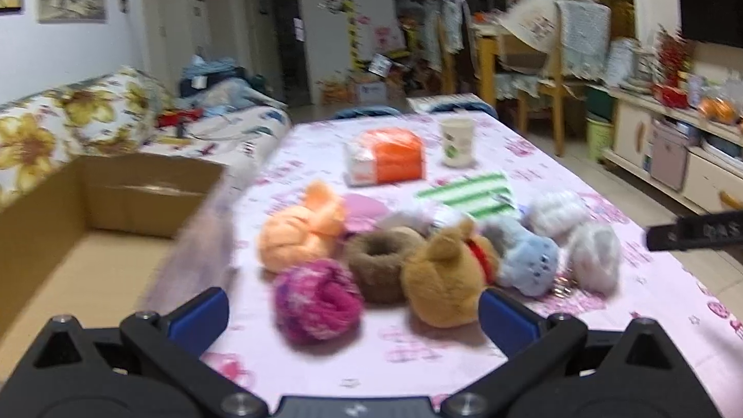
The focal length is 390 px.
In 'the pink knit at (319, 303) is ___ the camera than the orange tissue pack at (382, 155)', which phrase, closer to or farther from, would make the sentence wrong?
[A] farther from
[B] closer to
Answer:
[A] farther from
Suppose wrapping paper unrolled sideways across the frame reached the paper cup at (456, 127) first and the pink knit at (319, 303) second. Which edge, left or right, did it start at?
[A] left
[B] right
Answer:
[B] right
If a background remover erased everything farther away than the nearer of the orange tissue pack at (382, 155) and the pink knit at (319, 303), would the orange tissue pack at (382, 155) be erased?
[A] yes
[B] no
Answer:
[A] yes
Turn the picture a full 360 degrees. Is the pink knit at (319, 303) now to the right or left of the paper cup at (456, 127)?
[A] left
[B] right
Answer:
[A] left
